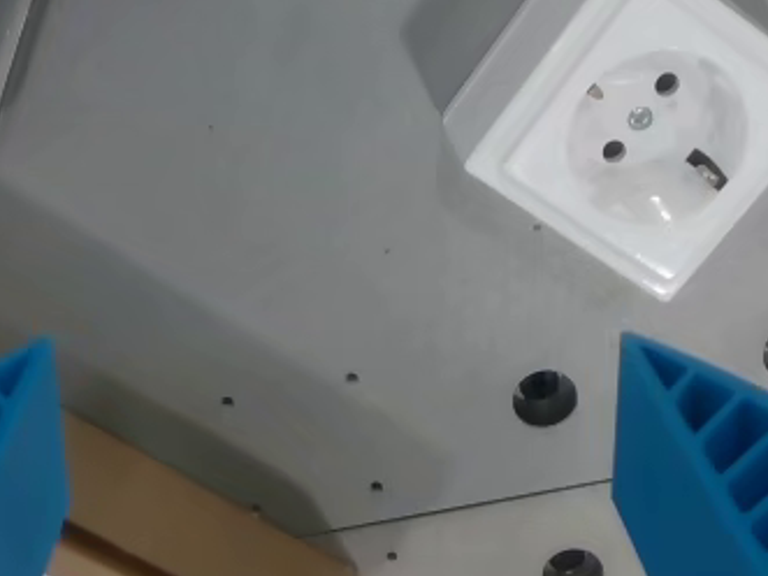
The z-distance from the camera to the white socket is 12.9 inches.
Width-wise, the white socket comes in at 2.8 inches.
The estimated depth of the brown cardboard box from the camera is 14.3 inches.
